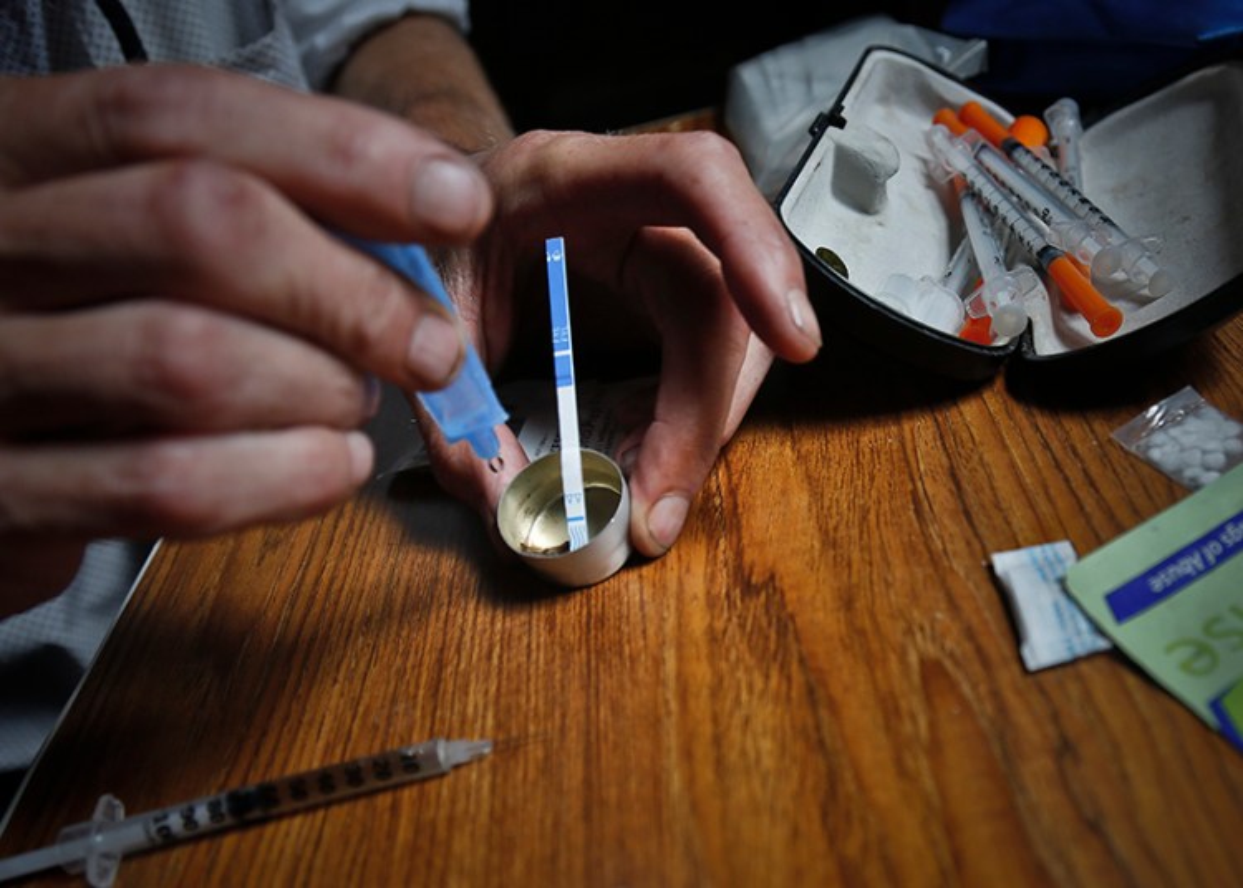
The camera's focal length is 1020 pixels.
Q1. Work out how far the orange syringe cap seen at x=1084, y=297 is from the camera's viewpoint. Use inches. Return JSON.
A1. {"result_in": 12.6}

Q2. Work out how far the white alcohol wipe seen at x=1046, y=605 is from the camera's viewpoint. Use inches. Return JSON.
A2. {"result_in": 10.3}

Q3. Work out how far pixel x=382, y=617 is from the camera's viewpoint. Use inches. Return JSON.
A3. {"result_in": 11.7}

